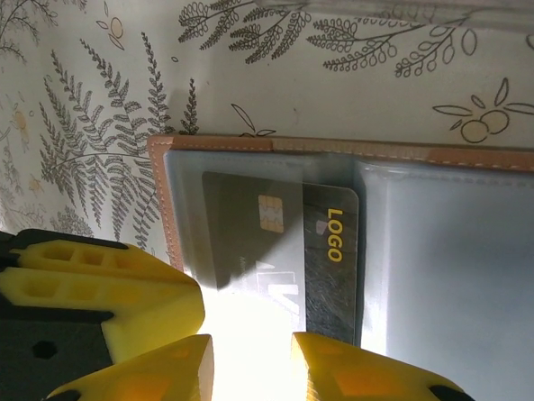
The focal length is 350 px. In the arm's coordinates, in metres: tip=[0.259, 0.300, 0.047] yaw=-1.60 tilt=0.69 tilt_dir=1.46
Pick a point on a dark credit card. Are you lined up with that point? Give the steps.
Dark credit card: at (327, 257)
Where the gripper would land if lowered vertically: (306, 300)
Error right in the image ≈ 0.006 m
Error up in the image ≈ 0.018 m
Image right, in the arm's axes = (cos(yaw), sin(yaw)) = (cos(-1.60), sin(-1.60)) = (-0.029, -1.000)
Image up, in the arm's axes = (-sin(yaw), cos(yaw)) = (1.000, -0.029)
Move = error right * image right + error up * image up = 0.006 * (-0.029, -1.000) + 0.018 * (1.000, -0.029) = (0.018, -0.007) m
Goal = tip + move = (0.259, 0.300) + (0.018, -0.007) = (0.277, 0.293) m
Distance to move = sqrt(0.018^2 + (-0.007)^2) = 0.019 m
Lined up (within 0.02 m)? 0.019 < 0.02, so yes
